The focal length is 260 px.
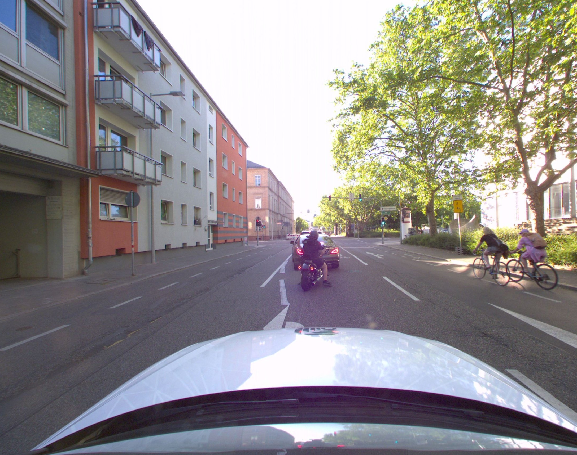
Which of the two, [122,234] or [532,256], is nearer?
[532,256]

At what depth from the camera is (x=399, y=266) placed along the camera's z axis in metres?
10.4

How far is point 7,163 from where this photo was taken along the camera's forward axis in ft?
26.6

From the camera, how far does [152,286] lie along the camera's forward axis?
8.48 meters

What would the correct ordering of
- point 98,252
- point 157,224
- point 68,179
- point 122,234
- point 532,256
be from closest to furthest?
1. point 532,256
2. point 68,179
3. point 98,252
4. point 122,234
5. point 157,224

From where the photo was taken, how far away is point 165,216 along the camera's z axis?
1609 centimetres

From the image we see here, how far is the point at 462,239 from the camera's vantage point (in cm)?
1445

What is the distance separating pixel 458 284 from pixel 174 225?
14988 millimetres

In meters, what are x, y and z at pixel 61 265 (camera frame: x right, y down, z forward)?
(-7.75, 1.31, 9.66)

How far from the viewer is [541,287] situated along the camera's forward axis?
635 centimetres

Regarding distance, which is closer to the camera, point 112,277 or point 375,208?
point 112,277

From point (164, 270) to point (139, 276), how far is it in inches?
58.2

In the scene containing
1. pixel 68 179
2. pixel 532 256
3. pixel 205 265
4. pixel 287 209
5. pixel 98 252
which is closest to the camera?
pixel 532 256

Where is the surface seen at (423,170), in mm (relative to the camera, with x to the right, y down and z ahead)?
(8860, -3692, 16089)

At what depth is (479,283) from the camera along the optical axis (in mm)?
6896

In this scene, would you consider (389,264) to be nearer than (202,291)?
No

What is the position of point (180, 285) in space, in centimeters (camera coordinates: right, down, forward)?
(-328, 177, 830)

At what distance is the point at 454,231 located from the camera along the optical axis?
54.0ft

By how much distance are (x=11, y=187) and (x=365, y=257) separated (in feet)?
46.7

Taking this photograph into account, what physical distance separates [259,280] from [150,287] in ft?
10.9

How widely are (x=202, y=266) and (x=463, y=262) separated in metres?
12.5

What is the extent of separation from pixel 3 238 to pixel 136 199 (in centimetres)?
458

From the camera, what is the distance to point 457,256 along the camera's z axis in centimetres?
1332
